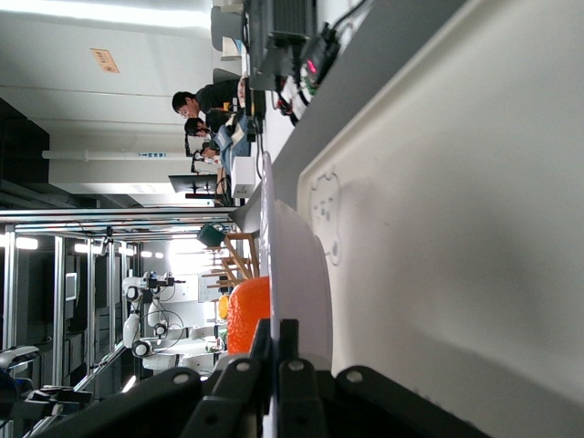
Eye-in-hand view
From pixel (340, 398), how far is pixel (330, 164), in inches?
10.9
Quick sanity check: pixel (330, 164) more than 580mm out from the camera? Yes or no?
no
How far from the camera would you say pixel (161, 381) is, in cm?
10.9
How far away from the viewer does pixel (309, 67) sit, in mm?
419
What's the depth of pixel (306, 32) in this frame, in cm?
47.5
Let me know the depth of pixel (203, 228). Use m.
1.149
